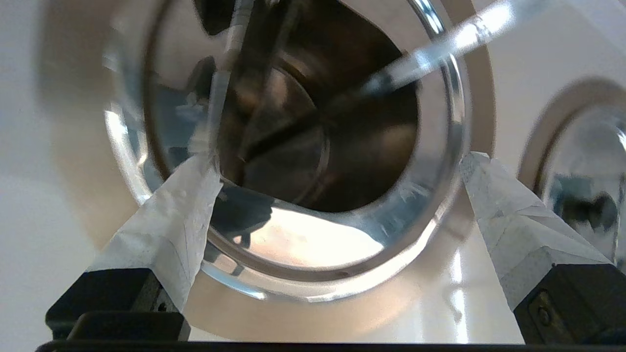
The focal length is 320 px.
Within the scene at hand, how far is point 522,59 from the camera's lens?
0.300m

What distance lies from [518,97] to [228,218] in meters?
0.289

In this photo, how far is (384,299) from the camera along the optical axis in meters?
0.234

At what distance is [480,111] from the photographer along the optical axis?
27.8cm

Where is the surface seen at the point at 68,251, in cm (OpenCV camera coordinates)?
(-11.8, 3.4, 15.1)

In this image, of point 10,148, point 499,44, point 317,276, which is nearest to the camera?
point 10,148

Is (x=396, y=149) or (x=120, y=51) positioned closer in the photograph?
(x=120, y=51)

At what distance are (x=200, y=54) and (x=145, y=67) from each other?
31mm

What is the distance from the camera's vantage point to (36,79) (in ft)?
0.479

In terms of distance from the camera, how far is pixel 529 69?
305 mm

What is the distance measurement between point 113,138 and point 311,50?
13.2cm

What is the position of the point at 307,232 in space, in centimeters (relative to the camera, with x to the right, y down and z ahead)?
(-0.4, 3.4, 20.7)

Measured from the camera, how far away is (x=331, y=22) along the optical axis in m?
0.204

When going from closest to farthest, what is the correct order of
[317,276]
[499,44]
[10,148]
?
1. [10,148]
2. [317,276]
3. [499,44]

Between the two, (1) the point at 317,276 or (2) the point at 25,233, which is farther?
(1) the point at 317,276

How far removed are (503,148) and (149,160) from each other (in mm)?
295

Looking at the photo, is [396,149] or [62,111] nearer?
[62,111]

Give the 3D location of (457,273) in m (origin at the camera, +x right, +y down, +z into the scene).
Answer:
(0.123, 0.079, 0.271)

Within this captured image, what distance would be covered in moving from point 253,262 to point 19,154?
0.410 ft

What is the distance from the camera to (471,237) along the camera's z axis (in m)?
0.283

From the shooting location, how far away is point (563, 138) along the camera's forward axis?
32.9cm

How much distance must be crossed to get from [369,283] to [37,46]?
0.758ft

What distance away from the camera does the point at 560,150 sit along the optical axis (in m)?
0.327
